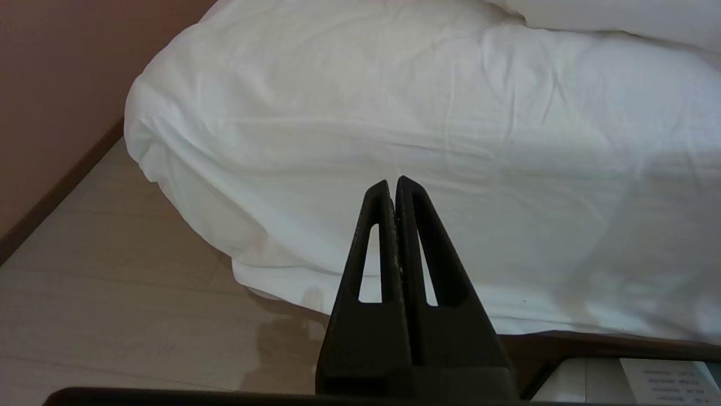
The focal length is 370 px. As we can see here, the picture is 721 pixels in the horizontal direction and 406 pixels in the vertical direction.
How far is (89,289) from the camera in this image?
0.893 metres

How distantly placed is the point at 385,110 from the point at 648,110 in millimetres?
219

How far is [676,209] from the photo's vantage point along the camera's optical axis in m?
0.322

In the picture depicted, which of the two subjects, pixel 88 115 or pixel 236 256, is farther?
pixel 88 115

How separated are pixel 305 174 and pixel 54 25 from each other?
3.757 ft

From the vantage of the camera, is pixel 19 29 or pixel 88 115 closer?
pixel 19 29

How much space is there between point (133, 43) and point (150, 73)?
45.82 inches

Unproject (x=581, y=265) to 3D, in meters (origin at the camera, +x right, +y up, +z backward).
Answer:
(0.235, -0.060, -0.391)

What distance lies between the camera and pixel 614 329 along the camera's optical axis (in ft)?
1.389

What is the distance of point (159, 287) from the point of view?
878 mm

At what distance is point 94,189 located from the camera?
1.101m

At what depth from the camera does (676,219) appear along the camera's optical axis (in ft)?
1.079

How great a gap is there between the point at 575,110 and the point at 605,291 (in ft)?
0.725

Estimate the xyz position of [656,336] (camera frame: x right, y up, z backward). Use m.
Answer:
(0.337, -0.145, -0.417)

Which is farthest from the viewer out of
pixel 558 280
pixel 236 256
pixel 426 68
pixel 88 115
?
pixel 88 115

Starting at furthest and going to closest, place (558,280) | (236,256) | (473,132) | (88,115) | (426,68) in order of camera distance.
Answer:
1. (88,115)
2. (236,256)
3. (558,280)
4. (426,68)
5. (473,132)

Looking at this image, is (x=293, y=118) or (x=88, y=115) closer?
(x=293, y=118)

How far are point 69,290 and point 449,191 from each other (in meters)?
0.989

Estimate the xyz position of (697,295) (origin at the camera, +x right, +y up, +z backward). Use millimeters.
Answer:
(350, -90, -382)

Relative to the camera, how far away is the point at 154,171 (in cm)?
43.4

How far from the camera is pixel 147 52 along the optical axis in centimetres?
137.1

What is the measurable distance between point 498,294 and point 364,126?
0.872 ft

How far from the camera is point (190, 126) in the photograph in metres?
0.374
